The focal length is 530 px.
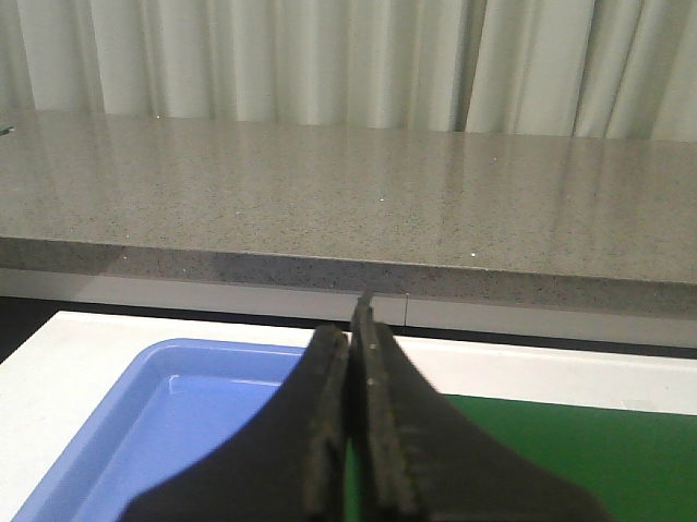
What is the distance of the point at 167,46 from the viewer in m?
1.090

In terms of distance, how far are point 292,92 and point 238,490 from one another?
115.6 centimetres

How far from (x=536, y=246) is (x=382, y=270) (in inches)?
7.37

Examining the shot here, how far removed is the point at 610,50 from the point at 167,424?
1.013 m

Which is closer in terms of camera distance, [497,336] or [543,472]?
[543,472]

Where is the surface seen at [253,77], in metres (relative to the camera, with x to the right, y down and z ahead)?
(-0.202, -0.390, 1.126)

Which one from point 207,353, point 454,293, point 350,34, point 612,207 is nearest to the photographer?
point 207,353

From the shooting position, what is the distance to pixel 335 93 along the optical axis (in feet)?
3.697

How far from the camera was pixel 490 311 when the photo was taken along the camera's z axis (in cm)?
60.6

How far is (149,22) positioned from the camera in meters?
1.099

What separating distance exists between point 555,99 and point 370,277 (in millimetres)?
706

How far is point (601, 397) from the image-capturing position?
542mm

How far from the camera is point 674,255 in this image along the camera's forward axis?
1.984ft

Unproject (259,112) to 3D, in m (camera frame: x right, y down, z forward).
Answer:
(-0.197, -0.326, 1.164)

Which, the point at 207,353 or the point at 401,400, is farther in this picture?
the point at 207,353

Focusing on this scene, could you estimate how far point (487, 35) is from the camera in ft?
3.377

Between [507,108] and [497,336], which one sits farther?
[507,108]

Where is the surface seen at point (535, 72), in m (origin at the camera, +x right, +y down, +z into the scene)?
(0.371, -0.376, 1.054)

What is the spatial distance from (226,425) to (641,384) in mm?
417

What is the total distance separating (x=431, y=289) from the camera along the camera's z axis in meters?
0.598

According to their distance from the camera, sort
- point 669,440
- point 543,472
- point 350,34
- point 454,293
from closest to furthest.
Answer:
point 543,472 < point 669,440 < point 454,293 < point 350,34

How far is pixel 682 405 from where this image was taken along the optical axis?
0.527 meters

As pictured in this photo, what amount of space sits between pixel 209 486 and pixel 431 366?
0.539 metres
